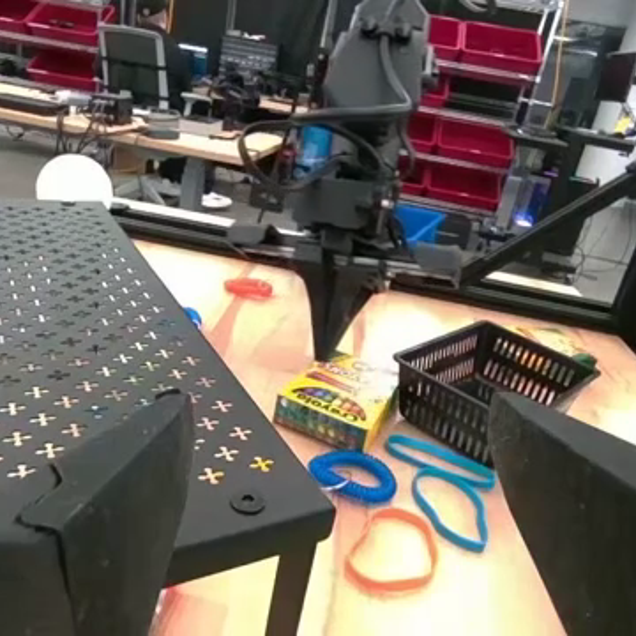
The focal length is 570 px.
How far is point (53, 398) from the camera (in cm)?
18.9
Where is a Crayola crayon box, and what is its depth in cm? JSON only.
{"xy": [334, 403], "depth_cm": 42.4}
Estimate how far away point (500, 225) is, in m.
3.830
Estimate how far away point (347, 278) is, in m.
0.430
